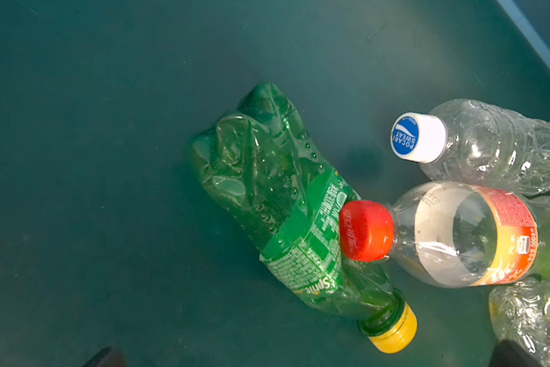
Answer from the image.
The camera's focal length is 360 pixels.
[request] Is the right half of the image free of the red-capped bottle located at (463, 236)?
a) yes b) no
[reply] b
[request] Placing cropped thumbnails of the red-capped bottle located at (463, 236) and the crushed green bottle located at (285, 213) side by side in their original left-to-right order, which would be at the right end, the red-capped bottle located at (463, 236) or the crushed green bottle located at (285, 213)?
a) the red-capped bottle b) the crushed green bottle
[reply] a
